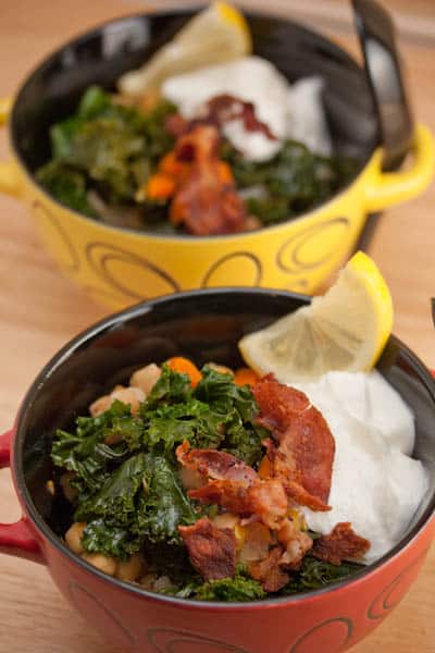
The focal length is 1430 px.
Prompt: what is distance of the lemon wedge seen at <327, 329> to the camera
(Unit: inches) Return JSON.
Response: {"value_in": 18.0}

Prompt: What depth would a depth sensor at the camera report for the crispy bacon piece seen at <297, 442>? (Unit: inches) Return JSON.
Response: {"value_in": 16.6}

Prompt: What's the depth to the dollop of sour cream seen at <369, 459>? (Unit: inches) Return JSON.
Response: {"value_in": 17.0}

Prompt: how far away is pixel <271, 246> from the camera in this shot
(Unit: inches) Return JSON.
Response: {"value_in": 20.5}

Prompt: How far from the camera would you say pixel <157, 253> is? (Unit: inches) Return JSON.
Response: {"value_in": 20.3}

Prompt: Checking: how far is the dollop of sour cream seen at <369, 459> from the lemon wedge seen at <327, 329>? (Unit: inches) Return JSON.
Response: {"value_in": 1.9}

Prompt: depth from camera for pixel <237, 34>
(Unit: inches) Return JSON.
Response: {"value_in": 24.3}

